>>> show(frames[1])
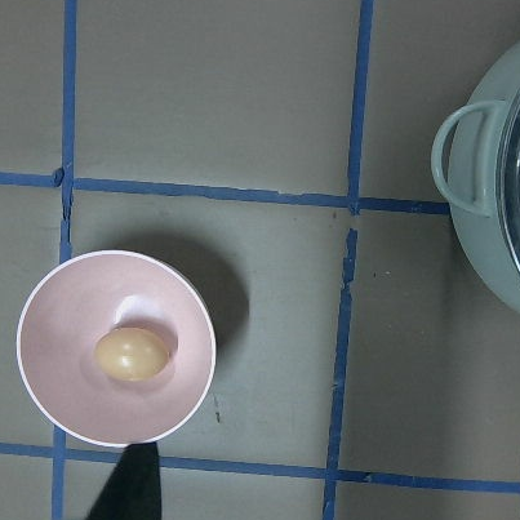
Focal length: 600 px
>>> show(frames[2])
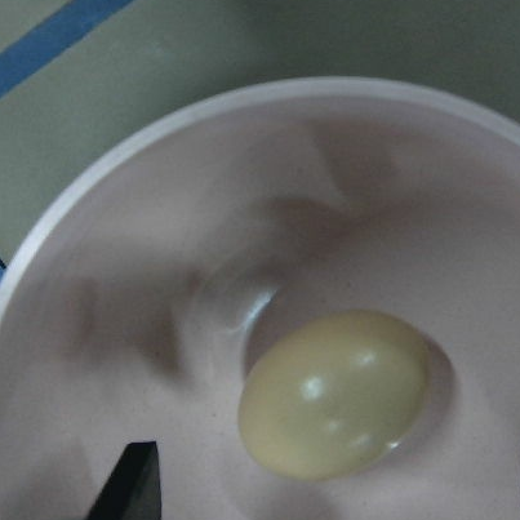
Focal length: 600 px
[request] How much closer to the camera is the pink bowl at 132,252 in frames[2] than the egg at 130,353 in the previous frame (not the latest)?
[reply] 32.7 cm.
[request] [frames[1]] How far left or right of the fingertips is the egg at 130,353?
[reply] Left: 14.2 cm.
